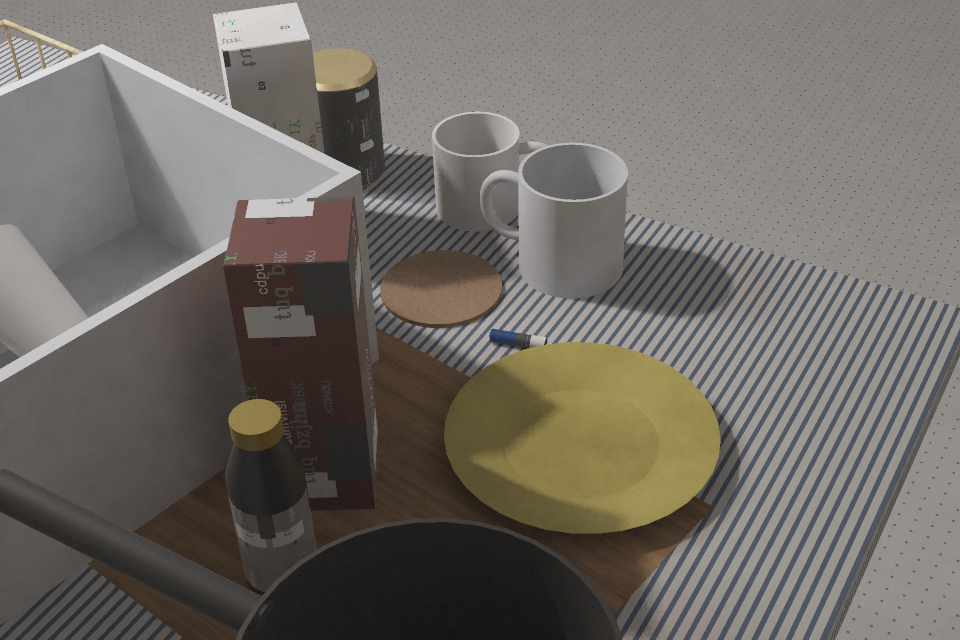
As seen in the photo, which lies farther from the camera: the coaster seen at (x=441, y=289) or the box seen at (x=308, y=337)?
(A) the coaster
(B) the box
A
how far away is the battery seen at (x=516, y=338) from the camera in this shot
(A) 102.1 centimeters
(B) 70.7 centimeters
A
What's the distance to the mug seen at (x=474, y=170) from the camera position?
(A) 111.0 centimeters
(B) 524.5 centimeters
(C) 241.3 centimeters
A
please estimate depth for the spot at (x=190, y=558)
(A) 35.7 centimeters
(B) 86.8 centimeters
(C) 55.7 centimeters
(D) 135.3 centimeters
B
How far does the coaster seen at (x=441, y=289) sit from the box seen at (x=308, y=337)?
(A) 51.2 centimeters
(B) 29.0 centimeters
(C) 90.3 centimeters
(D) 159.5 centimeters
B
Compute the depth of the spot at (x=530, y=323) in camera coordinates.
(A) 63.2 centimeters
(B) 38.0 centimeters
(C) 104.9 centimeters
C
